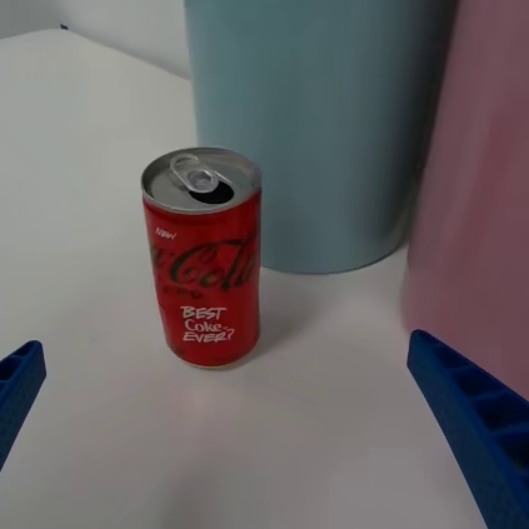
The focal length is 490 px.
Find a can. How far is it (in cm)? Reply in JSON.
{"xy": [203, 254], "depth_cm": 20.6}
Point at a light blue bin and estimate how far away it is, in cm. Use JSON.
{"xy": [304, 44], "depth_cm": 22.5}
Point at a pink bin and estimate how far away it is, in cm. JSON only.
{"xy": [479, 120], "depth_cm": 18.2}
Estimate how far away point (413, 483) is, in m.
0.204
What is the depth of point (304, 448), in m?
0.218
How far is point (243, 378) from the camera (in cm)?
24.9
